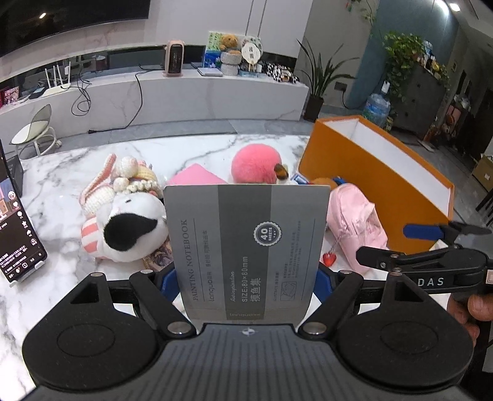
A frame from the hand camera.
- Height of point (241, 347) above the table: 182 millimetres
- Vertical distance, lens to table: 245 millimetres
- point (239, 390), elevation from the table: 188 millimetres
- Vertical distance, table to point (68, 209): 0 millimetres
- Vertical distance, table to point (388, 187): 89 millimetres
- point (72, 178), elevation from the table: 0 millimetres
